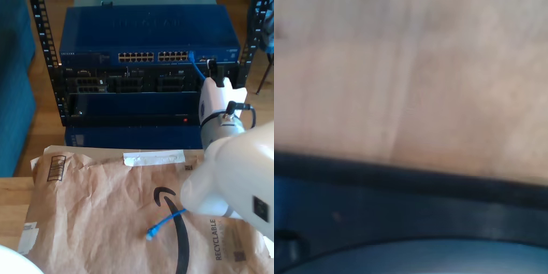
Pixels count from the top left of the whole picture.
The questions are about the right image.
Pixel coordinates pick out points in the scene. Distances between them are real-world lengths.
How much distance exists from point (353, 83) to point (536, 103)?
0.034m

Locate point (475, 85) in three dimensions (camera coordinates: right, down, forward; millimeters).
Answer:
(12, -9, 121)

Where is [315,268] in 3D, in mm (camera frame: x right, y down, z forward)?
(-21, 28, 143)

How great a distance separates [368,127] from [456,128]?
0.056 ft

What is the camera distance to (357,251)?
142 millimetres

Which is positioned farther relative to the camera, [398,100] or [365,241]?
[365,241]

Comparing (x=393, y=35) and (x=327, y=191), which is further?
(x=327, y=191)

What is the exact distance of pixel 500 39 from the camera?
11.3 cm

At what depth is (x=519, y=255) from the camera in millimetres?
140

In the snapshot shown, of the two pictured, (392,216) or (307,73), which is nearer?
(307,73)

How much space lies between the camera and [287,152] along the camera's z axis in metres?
0.134

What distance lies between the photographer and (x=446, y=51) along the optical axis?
0.376ft

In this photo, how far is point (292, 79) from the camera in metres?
0.119

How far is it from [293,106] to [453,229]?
44 millimetres

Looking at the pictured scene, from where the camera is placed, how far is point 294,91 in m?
0.121

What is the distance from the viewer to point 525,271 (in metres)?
0.139

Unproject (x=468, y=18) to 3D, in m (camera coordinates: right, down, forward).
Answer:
(0.010, -0.020, 0.110)

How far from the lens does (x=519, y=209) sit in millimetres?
140

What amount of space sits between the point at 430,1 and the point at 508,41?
1.6cm
